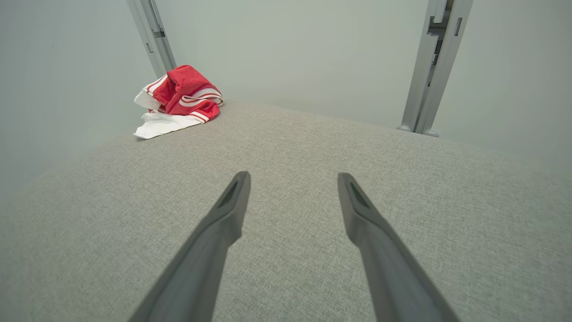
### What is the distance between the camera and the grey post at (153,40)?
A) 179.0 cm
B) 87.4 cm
B)

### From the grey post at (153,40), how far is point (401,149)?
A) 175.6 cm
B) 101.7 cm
B)

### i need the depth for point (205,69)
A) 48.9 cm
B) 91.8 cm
B)

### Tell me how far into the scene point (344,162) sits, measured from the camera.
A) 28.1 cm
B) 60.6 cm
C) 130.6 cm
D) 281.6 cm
A)

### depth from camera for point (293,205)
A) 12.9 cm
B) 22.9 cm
B)

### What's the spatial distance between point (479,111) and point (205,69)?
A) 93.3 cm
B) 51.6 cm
A)

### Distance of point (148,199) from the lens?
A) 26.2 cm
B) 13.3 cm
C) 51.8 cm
A)

